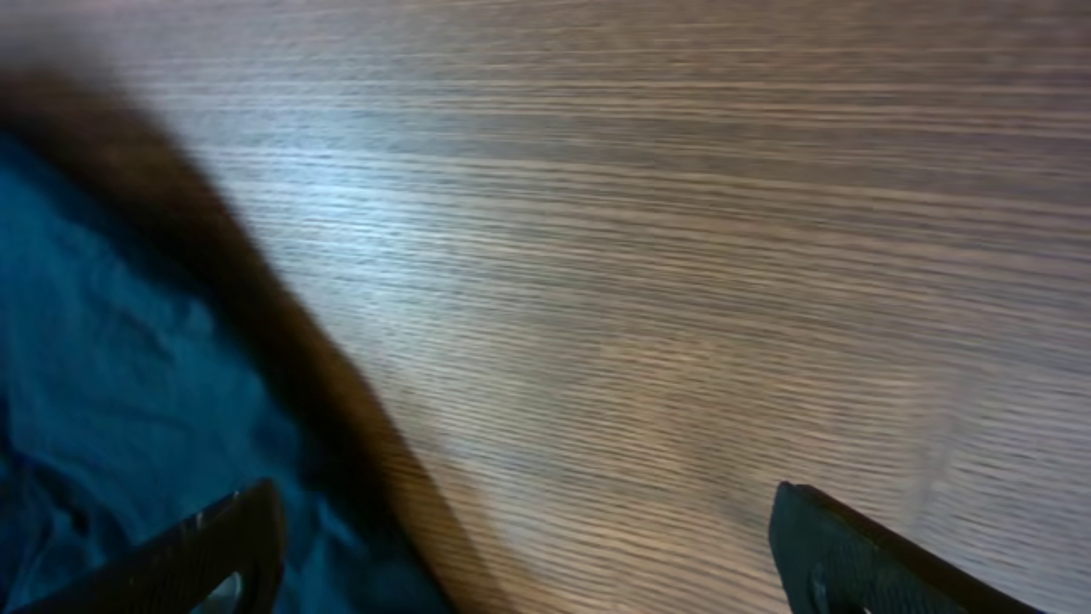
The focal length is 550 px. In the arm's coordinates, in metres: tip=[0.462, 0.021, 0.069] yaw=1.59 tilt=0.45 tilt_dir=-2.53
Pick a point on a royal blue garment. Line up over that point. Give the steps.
Royal blue garment: at (145, 423)
Going straight down, the gripper lands at: (608, 403)
Offset right in the picture ≈ -0.176 m
Offset up in the picture ≈ -0.018 m
Picture right, in the arm's axes = (cos(yaw), sin(yaw)) = (cos(1.59), sin(1.59)) = (-0.019, 1.000)
Picture up, in the arm's axes = (-sin(yaw), cos(yaw)) = (-1.000, -0.019)
Move = offset right × picture right + offset up × picture up = -0.176 × (-0.019, 1.000) + (-0.018) × (-1.000, -0.019) = (0.021, -0.176) m
New position = tip + move = (0.462, 0.021) + (0.021, -0.176) = (0.483, -0.155) m
Length of the move = √(0.021² + (-0.176)²) = 0.177 m
Lined up before moving (within 0.02 m)? 0.177 ≥ 0.02, so no
